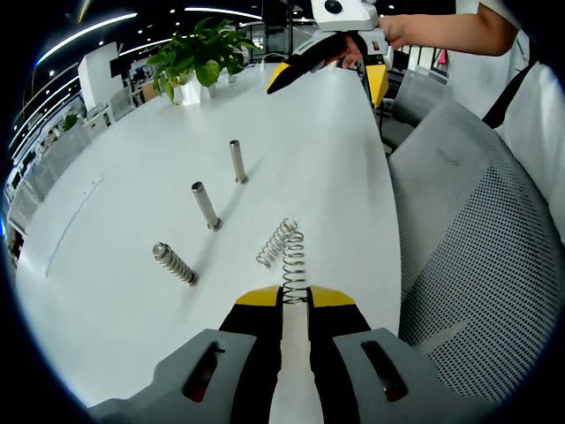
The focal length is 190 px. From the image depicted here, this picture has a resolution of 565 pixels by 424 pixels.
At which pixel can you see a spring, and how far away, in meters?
[293,266], 0.165 meters

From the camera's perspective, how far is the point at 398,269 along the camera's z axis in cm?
16.0

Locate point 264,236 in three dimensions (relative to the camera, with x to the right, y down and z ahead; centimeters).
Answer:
(-2.7, 3.0, 18.7)

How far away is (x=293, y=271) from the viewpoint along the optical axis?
156mm

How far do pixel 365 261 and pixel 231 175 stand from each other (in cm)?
20.1

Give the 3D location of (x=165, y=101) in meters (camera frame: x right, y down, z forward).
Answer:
(-0.590, -0.497, 0.633)

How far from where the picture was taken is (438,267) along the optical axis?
0.476 ft

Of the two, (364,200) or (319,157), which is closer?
(364,200)

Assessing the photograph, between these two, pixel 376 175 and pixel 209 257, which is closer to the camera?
pixel 209 257

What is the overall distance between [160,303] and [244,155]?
0.24 metres

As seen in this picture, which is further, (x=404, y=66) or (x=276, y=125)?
(x=404, y=66)

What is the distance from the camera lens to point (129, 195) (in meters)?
0.22

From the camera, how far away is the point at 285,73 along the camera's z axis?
19.2 centimetres

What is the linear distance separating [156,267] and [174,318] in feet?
0.20

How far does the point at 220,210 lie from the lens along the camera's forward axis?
0.21 m

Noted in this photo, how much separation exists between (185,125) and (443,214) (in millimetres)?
535

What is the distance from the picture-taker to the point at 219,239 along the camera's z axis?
0.597ft

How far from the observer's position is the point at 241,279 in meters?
0.15
